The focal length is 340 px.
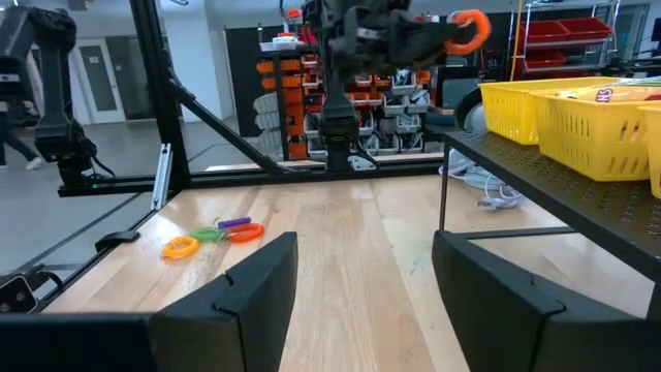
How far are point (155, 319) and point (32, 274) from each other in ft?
1.603

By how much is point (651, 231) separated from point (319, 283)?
12.05 inches

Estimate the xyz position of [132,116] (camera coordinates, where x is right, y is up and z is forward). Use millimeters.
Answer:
(-2886, 1032, 4784)

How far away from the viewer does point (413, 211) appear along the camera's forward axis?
1.887ft

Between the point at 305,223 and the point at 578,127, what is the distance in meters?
0.403

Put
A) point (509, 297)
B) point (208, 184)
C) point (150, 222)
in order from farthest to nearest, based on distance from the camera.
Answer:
1. point (208, 184)
2. point (150, 222)
3. point (509, 297)

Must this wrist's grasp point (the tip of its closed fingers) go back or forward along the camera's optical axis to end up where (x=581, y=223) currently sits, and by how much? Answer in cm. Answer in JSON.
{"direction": "forward", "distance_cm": 8.6}

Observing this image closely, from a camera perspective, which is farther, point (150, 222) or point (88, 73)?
point (88, 73)

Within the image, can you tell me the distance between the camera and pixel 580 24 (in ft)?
12.174

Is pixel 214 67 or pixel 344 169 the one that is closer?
pixel 344 169

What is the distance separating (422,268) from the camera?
0.416 m

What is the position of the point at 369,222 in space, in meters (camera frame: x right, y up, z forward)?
(0.062, -0.058, 0.548)

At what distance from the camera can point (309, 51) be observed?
2377mm

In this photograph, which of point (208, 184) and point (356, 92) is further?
point (356, 92)

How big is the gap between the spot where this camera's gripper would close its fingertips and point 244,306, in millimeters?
55

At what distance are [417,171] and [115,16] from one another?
5.246m

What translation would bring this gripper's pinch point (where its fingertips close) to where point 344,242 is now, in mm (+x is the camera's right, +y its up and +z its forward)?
(8, -62, 381)

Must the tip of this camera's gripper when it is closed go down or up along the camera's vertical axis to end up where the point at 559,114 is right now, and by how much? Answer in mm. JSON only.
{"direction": "up", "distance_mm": 77}

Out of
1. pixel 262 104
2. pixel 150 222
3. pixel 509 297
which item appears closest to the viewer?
pixel 509 297

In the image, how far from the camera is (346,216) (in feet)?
1.886

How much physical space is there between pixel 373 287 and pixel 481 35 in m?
0.316

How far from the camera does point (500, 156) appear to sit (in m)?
0.318

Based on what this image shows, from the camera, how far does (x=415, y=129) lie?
2.355 m

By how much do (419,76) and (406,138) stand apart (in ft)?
1.414

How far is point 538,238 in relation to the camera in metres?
0.464

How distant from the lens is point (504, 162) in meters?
0.297

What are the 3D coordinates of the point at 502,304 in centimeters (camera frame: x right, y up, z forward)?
(3.6, -2.4, 6.9)
